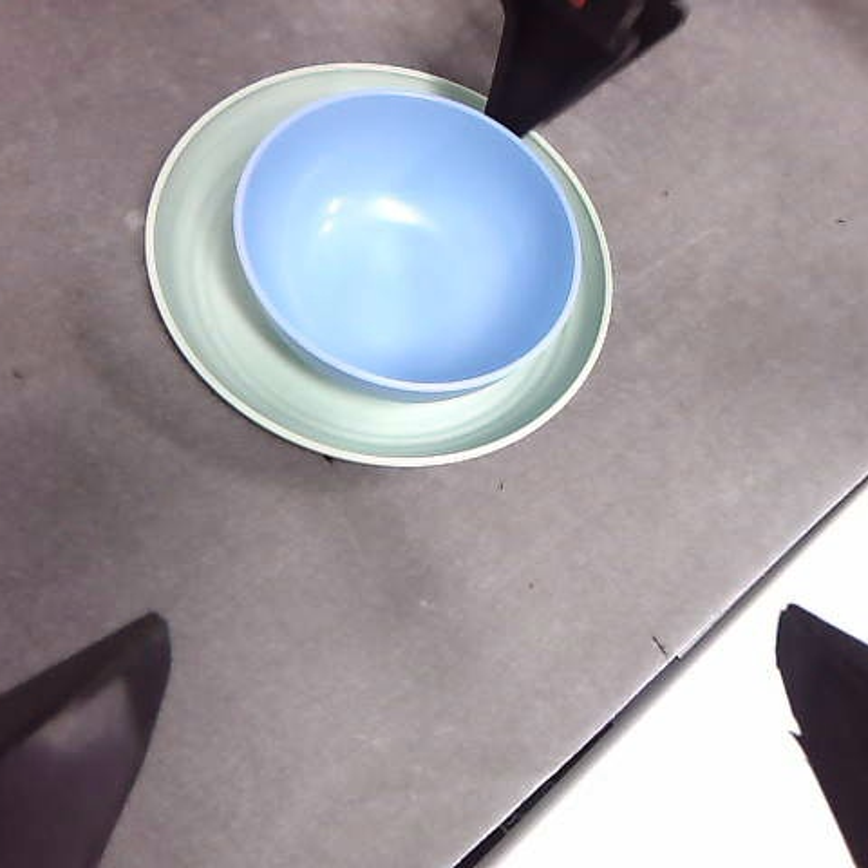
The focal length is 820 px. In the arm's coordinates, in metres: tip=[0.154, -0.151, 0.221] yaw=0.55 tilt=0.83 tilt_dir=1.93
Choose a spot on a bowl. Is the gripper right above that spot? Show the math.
Bowl: at (405, 235)
Spot straight below the gripper: (373, 751)
Offset right in the picture ~ 0.003 m
Offset up in the picture ~ 0.222 m
Picture right, in the arm's axes = (cos(yaw), sin(yaw)) = (cos(0.55), sin(0.55)) = (0.853, 0.523)
Picture up, in the arm's axes = (-sin(yaw), cos(yaw)) = (-0.523, 0.853)
Move = offset right * picture right + offset up * picture up = 0.003 * (0.853, 0.523) + 0.222 * (-0.523, 0.853) = (-0.114, 0.191) m
Goal = tip + move = (0.154, -0.151) + (-0.114, 0.191) = (0.040, 0.040) m
Distance to move = sqrt((-0.114)**2 + 0.191**2) = 0.222 m
Lined up (within 0.02 m)? 0.222 >= 0.02, so no
